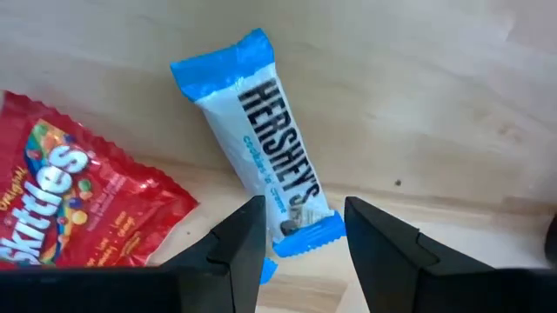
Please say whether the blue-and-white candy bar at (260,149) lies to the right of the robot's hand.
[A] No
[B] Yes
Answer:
A
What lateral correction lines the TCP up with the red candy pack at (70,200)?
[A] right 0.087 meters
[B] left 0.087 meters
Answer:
B
